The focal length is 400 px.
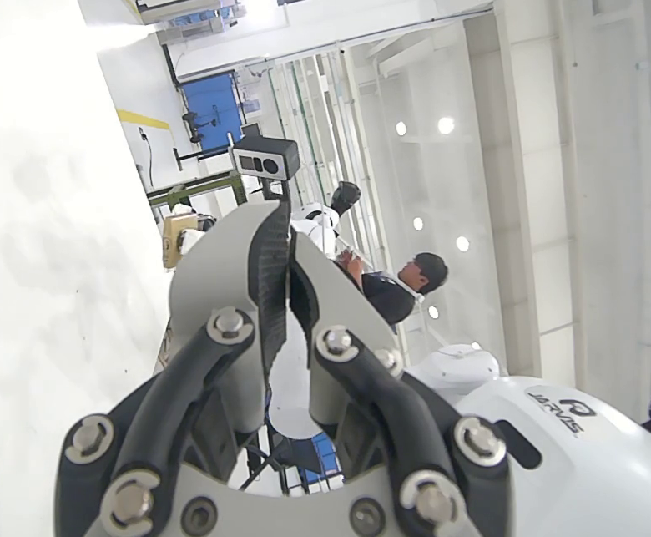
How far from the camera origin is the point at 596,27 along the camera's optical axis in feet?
9.012

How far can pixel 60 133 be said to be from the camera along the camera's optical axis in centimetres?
44.4

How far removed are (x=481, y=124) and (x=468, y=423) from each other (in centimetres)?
440.7

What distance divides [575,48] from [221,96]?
4.148 meters

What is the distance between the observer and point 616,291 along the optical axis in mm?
3302

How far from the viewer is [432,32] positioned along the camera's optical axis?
13.524ft

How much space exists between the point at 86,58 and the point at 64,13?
7.2 cm

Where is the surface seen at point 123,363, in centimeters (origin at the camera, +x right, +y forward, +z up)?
(-24.4, 47.0, -11.6)

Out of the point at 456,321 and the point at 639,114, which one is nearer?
the point at 639,114

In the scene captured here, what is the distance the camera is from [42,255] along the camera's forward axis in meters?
0.350

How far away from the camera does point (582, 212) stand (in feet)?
11.091

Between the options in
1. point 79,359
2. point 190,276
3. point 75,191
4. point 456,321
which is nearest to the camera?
point 190,276

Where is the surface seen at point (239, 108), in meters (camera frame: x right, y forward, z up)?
(-1.195, 5.373, 2.232)

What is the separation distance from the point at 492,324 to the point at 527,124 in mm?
2334

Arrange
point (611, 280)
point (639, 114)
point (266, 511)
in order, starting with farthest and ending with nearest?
point (611, 280)
point (639, 114)
point (266, 511)

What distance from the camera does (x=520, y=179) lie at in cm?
353.5

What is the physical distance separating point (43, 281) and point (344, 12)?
154.29 inches

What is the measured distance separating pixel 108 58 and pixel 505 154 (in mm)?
3611

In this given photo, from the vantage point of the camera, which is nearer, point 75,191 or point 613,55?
point 75,191

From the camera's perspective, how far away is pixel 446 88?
426.7cm

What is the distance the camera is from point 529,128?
3369 mm

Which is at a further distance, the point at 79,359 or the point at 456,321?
the point at 456,321

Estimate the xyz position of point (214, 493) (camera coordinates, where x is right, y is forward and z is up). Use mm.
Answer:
(-18, 65, -36)
